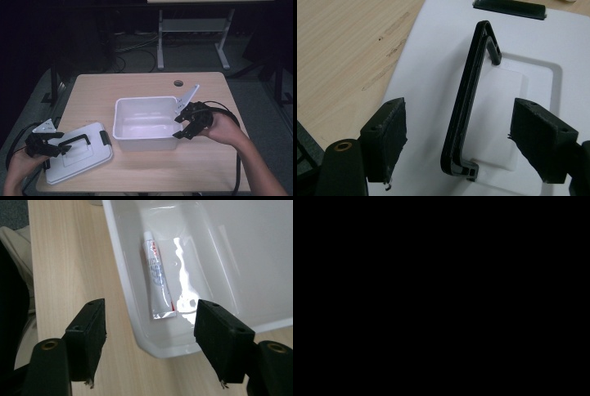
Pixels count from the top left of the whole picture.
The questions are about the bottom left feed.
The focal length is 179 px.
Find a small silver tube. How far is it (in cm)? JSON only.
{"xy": [158, 285], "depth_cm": 25.8}
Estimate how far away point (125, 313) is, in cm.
26.8
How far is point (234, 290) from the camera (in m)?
0.278
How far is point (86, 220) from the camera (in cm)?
30.2
